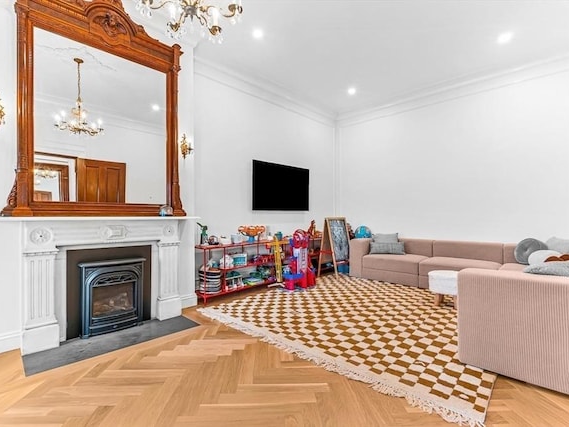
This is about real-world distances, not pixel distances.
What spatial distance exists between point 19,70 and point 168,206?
170 cm

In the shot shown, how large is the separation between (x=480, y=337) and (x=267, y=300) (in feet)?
7.81

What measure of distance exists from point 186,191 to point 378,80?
3545 mm

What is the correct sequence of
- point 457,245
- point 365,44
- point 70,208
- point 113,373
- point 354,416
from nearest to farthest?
point 354,416, point 113,373, point 70,208, point 365,44, point 457,245

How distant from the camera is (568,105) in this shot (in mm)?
4163

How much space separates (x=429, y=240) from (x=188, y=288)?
3957 mm

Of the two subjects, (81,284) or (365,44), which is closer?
(81,284)

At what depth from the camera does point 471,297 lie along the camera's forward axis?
2.20 meters

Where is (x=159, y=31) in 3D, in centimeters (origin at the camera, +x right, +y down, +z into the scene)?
(-142, -207, 339)

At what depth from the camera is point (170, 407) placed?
1788 mm

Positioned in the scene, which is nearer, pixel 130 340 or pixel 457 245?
pixel 130 340

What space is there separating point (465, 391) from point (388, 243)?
3429 millimetres

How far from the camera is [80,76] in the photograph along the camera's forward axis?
2791mm

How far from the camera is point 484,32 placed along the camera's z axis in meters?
3.62

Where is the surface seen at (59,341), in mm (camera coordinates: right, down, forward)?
(-1967, 1118, 2583)

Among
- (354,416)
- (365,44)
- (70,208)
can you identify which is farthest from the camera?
(365,44)

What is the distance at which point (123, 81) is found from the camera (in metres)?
3.10

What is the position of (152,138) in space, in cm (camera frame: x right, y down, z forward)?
(-146, -83, 329)

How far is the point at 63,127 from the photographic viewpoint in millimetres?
2681

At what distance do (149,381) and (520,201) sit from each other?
17.0ft

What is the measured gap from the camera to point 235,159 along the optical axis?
460 cm

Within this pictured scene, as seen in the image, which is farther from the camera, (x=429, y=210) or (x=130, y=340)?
(x=429, y=210)

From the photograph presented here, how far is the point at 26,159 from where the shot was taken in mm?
2464
